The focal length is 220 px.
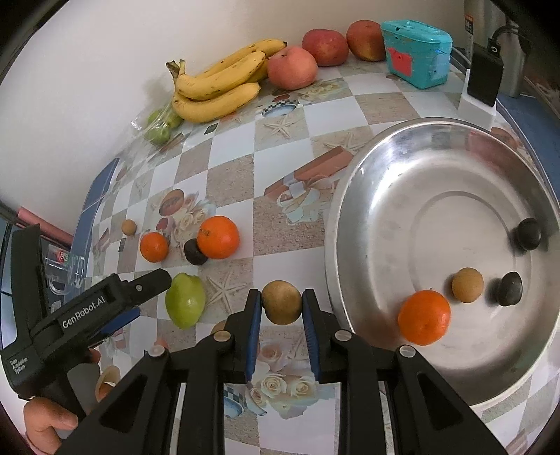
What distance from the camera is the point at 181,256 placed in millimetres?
228

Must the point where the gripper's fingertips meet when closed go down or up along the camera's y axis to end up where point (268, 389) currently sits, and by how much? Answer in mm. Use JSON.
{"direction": "down", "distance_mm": 85}

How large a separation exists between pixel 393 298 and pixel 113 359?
387 millimetres

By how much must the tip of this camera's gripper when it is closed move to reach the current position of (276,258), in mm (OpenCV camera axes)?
(-3, -21, 54)

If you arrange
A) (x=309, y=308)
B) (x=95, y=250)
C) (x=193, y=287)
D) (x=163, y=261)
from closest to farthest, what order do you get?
(x=309, y=308) < (x=193, y=287) < (x=163, y=261) < (x=95, y=250)

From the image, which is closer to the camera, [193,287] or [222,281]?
[193,287]

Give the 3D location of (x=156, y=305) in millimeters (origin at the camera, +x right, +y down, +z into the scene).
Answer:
(-147, 78, 220)

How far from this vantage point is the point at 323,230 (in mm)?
175

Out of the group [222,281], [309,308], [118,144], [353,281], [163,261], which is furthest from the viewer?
[118,144]

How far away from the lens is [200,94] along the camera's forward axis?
0.261 metres

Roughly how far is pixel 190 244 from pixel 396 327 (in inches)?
7.59

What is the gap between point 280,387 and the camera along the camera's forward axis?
0.143 meters

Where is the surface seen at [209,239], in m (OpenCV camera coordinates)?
(-0.060, -0.001, 0.178)

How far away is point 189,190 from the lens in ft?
0.850

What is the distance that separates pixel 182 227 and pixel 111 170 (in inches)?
18.89

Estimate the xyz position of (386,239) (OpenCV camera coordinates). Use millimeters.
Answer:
(83, -1, 152)

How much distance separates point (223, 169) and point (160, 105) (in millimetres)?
328

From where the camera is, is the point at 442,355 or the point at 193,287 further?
the point at 193,287

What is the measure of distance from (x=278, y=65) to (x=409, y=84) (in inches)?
7.07

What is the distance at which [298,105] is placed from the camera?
0.237m

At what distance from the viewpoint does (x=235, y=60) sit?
0.248 metres

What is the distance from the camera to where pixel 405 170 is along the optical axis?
156 mm

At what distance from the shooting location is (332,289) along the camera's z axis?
0.127 m

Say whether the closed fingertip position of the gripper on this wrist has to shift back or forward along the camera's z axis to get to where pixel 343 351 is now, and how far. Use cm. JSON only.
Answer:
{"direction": "back", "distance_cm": 5.8}

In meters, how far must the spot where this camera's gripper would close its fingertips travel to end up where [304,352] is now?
0.056

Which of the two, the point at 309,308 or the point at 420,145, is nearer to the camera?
the point at 309,308

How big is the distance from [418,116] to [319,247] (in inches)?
7.41
